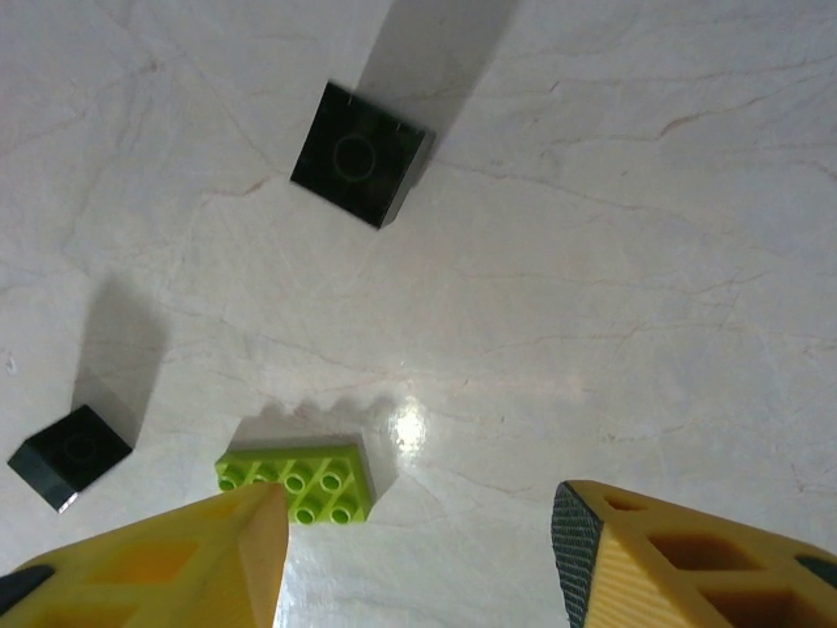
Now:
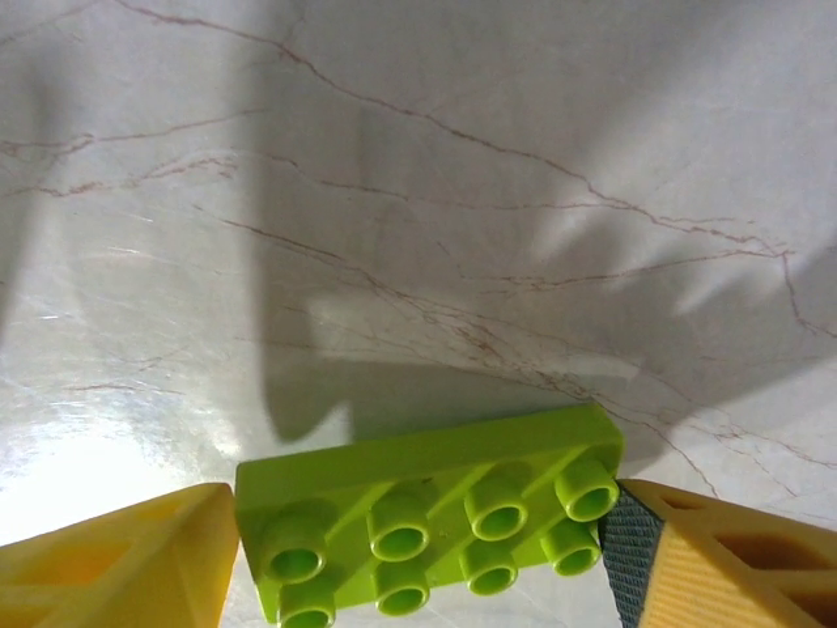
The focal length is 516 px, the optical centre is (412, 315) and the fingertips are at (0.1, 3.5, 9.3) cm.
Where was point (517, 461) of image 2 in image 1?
[302, 463]
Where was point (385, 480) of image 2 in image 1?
[257, 461]
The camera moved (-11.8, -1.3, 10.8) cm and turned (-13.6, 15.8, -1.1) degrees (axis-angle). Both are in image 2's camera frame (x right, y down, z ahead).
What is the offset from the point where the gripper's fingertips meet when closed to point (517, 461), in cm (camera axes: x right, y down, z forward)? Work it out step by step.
In image 1: (302, 463)
Lens distortion: small
With the camera's turn undone = (302, 463) rotated by (13.6, -15.8, 1.1) degrees = (145, 341)
Shift in x = 145 − 517 = -372 px
Pixels from centre = 145 − 412 = -267 px
Depth = (focal length × move right − pixels from centre × move ahead) / shift = (516 × (-11.8) − (-267) × 10.8) / (-372) = (-6088.8 − (-2883.6)) / (-372) = -3205.2 / (-372) = 8.6 cm
Right of the camera = (x − centre x) × depth / focal length = (517 − 412) × 8.6 / 516 = 1.8 cm
Down from the camera = (y − centre y) × depth / focal length = (461 − 315) × 8.6 / 516 = 2.4 cm
From the fingertips = (right, down, depth) − fingertips = (1.8, 2.4, 8.6) − (0.1, 3.5, 9.3) = (1.7, -1.1, -0.7) cm
Between the fingers? maybe
